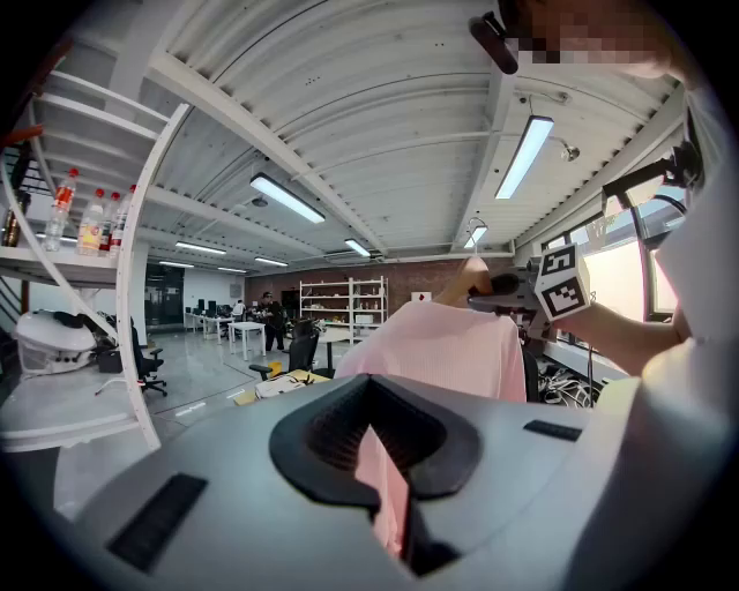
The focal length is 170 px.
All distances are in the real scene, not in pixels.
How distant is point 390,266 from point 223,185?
4097 millimetres

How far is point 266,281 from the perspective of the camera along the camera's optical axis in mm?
4942

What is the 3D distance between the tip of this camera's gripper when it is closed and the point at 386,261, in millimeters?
4744

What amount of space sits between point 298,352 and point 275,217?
2673 mm

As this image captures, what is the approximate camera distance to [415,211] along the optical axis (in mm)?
3013

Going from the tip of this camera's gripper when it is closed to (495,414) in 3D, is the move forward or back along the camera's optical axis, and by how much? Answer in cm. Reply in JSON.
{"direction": "back", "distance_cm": 5.9}

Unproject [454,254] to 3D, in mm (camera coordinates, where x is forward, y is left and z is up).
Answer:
(4460, -2380, 1087)

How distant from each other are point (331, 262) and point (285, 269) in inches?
56.47

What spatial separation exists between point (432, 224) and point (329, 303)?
3367mm

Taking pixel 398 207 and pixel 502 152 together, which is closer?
pixel 502 152

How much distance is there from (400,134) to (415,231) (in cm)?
262.8

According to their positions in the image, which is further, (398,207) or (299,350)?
(398,207)

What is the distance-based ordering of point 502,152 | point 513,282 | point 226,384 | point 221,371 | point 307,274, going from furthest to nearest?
1. point 307,274
2. point 221,371
3. point 226,384
4. point 502,152
5. point 513,282

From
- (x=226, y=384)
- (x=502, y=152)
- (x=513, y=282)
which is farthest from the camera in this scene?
(x=226, y=384)

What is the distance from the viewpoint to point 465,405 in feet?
0.206

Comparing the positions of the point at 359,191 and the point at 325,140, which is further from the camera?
the point at 359,191

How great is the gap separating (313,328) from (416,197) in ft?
8.176

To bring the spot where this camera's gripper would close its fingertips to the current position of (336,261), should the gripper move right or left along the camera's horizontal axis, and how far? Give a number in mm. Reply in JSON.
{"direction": "left", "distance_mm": 905}

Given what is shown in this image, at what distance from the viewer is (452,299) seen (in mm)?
238

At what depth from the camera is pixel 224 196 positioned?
2018 millimetres

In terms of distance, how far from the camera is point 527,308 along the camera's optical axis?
202 mm

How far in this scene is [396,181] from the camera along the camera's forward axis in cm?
218.0

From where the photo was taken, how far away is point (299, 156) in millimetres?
1587

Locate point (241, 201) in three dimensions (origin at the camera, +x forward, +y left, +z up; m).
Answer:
(2.237, 2.018, 1.483)

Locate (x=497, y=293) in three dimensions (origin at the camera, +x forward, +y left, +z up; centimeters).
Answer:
(26.9, -22.9, 0.0)

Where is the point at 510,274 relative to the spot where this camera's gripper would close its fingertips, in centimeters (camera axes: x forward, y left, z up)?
(15.1, -24.9, 8.9)

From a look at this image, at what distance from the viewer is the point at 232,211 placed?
8.098 feet
